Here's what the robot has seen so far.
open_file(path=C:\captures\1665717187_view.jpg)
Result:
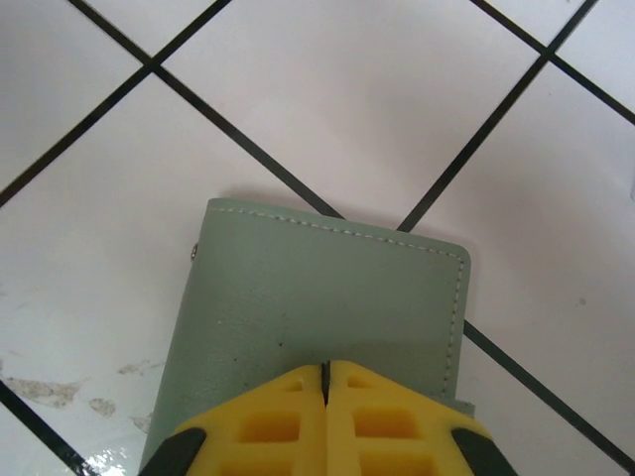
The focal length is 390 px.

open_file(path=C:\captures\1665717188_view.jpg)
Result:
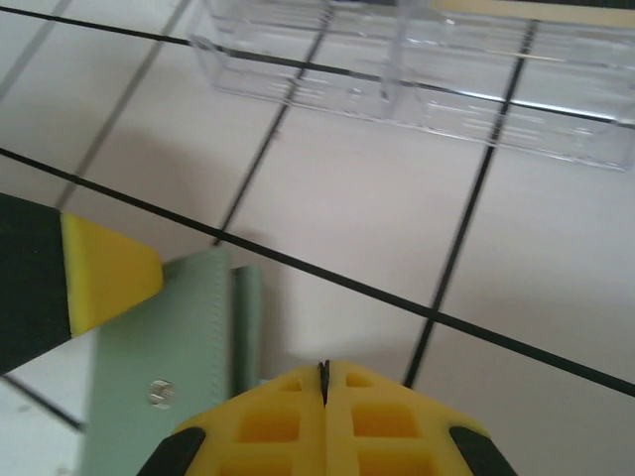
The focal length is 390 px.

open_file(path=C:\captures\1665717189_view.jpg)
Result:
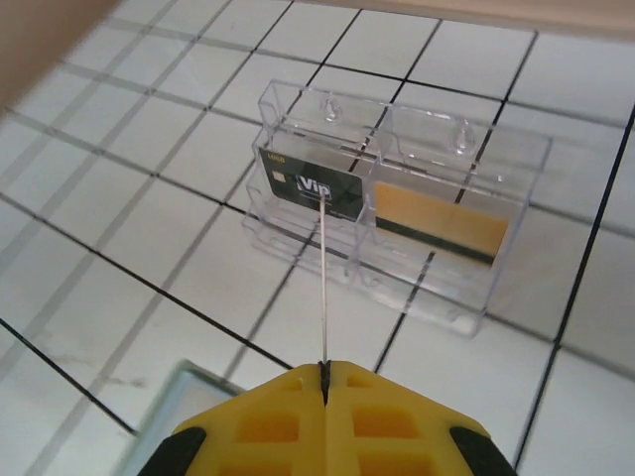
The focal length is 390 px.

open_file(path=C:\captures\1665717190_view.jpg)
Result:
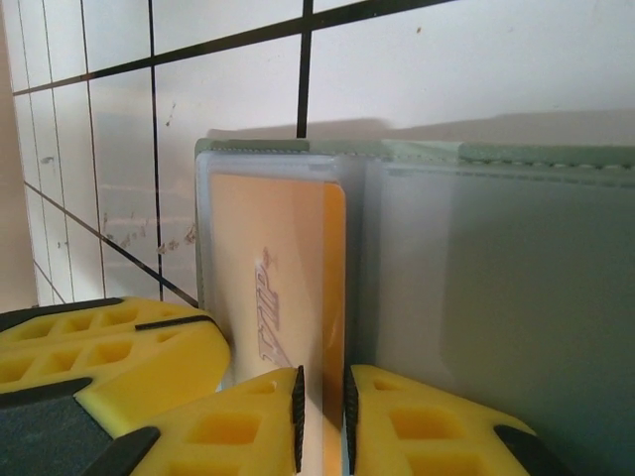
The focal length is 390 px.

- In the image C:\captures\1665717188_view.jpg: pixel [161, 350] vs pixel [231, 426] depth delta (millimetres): 79
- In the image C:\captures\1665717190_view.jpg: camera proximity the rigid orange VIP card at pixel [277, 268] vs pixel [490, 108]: pixel [490, 108]
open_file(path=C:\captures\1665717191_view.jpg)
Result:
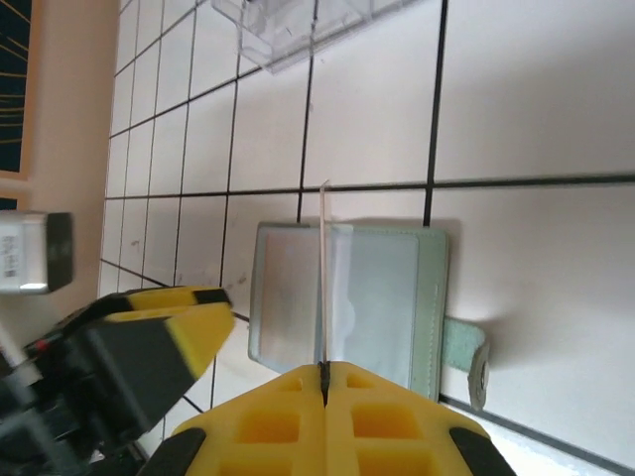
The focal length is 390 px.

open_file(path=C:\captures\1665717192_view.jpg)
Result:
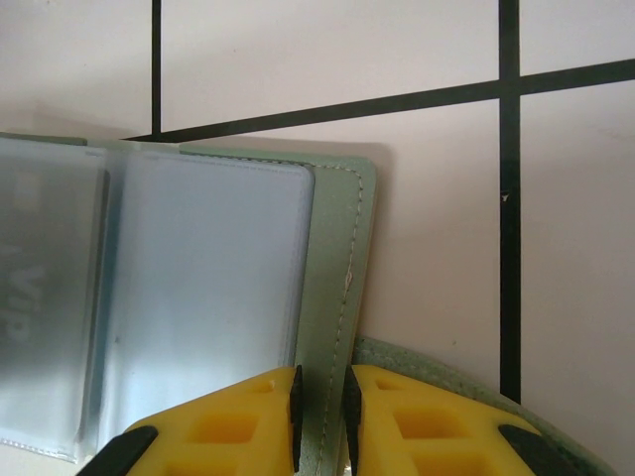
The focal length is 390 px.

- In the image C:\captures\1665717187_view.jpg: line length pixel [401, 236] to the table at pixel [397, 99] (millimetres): 53
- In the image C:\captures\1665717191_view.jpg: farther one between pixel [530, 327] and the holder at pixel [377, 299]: holder at pixel [377, 299]
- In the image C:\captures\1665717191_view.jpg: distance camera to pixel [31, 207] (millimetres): 619
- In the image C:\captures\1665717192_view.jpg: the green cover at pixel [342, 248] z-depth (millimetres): 91
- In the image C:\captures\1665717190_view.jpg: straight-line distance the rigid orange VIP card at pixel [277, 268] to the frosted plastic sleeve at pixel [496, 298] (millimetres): 53
